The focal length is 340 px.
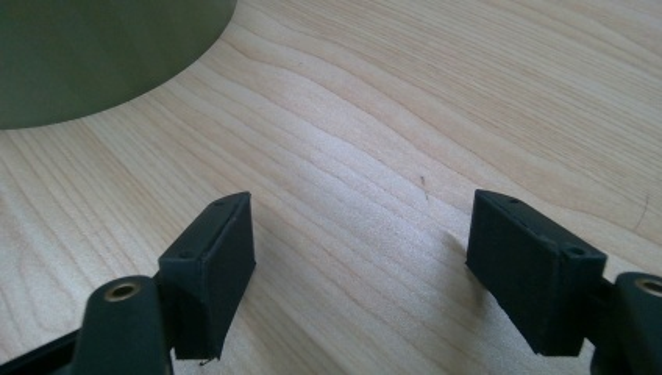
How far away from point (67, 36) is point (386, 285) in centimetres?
13.0

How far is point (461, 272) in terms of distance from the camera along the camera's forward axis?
103mm

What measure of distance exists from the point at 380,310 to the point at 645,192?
102 mm

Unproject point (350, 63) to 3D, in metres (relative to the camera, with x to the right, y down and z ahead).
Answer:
(0.009, -0.055, 0.150)

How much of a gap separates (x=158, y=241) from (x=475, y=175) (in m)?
0.109

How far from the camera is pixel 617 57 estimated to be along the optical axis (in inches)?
5.93

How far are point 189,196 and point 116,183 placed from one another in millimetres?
28

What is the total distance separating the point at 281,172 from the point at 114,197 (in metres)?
0.058

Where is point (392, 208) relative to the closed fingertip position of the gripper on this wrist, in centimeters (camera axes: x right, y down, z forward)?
(1.2, 0.1, 0.2)

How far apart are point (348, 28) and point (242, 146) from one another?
0.081 m

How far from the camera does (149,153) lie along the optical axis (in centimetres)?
12.6

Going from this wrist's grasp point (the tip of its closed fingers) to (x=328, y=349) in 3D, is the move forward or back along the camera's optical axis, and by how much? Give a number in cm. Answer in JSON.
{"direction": "back", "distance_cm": 2.0}

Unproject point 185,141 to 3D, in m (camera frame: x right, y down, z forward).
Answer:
(-0.055, -0.017, 0.129)

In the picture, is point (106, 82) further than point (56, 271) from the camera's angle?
Yes

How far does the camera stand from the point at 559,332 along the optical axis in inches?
2.44

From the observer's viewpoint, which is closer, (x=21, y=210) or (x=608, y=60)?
(x=21, y=210)

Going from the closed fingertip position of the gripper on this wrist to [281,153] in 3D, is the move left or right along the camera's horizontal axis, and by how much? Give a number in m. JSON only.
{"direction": "left", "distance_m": 0.027}

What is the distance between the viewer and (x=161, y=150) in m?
0.127

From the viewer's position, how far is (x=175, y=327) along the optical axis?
0.063 metres

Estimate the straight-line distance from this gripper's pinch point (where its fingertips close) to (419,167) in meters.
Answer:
0.029

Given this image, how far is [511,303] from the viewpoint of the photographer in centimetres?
7.2

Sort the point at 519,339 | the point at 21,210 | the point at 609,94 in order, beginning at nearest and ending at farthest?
the point at 519,339 < the point at 21,210 < the point at 609,94

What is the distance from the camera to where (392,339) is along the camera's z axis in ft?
0.307

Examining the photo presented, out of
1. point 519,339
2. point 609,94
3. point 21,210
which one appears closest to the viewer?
point 519,339

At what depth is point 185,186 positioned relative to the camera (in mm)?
119

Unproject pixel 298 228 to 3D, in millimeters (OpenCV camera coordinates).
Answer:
(-10, 14, 111)
